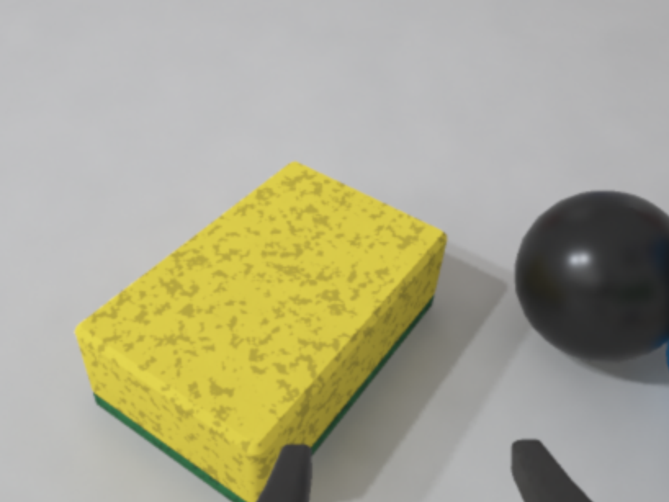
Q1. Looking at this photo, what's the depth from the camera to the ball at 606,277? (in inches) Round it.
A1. 8 inches

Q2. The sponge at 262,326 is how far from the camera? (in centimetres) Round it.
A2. 20 centimetres

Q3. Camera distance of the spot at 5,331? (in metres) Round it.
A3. 0.24 metres

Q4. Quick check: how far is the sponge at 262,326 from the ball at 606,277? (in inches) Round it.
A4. 4 inches

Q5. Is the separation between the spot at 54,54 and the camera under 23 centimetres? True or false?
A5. False

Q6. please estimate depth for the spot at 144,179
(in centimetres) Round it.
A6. 31 centimetres

